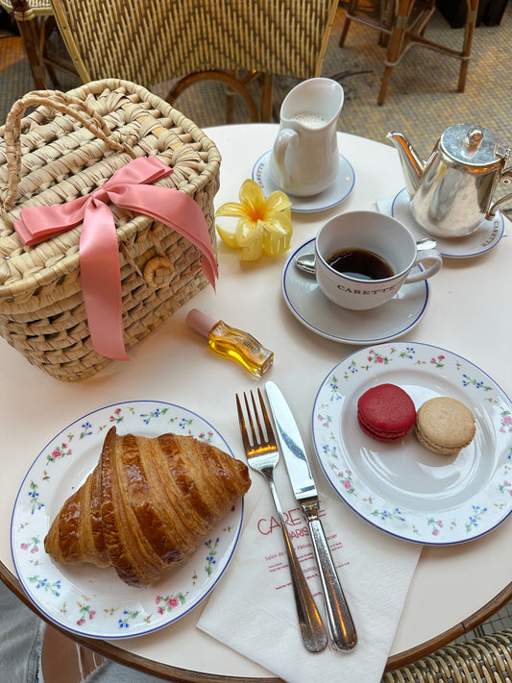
- viewer distance to the white saucer at column 350, row 319 (millimeters): 675
- the white saucer at column 350, row 319 / the floral patterned plate at column 91, row 583 distance (millimeters): 329
- camera range to the pink ribbon bow (millimeters): 537
- depth to the silver knife (millimeters): 565
